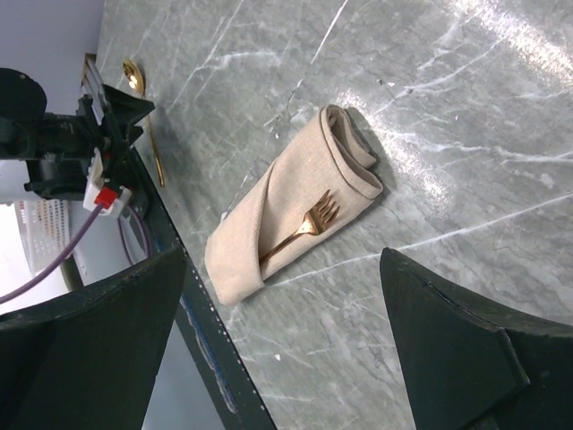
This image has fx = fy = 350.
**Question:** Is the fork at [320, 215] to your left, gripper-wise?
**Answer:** no

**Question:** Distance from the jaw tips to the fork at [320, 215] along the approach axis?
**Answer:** 11.1 centimeters

